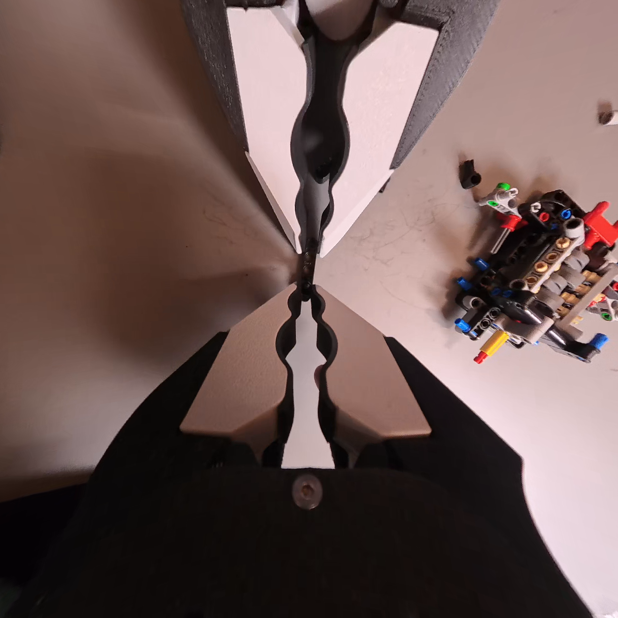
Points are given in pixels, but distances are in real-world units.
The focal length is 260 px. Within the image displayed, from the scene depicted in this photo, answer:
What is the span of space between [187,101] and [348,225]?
0.388 feet

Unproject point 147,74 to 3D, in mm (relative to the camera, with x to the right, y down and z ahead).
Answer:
(-91, -132, 146)

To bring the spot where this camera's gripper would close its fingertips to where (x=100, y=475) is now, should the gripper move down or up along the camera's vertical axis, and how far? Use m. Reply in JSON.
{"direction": "down", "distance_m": 0.050}

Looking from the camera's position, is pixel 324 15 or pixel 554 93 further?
pixel 554 93

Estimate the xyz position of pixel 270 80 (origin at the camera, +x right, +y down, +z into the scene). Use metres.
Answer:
(-0.013, -0.079, 0.090)

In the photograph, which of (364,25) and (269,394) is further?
(364,25)

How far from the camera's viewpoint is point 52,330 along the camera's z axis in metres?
0.17

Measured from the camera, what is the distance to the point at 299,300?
12.3 centimetres

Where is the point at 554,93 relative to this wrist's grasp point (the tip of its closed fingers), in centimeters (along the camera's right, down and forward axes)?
(15.0, -11.7, 0.5)

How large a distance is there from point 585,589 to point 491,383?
21.8 cm

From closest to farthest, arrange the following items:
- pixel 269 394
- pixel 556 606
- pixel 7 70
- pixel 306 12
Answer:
pixel 556 606, pixel 269 394, pixel 306 12, pixel 7 70

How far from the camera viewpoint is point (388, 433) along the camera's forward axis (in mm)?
63

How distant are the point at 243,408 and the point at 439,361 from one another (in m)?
0.16

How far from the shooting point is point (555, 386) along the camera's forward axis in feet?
0.62

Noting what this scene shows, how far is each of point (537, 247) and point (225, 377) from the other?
184 millimetres

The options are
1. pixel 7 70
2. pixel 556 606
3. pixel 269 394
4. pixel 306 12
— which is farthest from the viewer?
pixel 7 70

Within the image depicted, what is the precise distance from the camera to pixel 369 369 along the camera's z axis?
81mm

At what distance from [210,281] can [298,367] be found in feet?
0.27

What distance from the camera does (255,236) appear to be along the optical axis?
0.16 m

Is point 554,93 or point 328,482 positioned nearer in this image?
point 328,482

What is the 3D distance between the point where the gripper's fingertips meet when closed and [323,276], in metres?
0.02

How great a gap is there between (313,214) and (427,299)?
9.5cm

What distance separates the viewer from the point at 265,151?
108 millimetres

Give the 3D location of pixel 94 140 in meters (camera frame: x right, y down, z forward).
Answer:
(-0.124, -0.097, 0.149)

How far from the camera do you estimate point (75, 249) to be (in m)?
0.16

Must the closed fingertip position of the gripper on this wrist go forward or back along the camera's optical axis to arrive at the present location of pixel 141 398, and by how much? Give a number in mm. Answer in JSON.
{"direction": "forward", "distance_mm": 23}

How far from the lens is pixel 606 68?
0.515ft
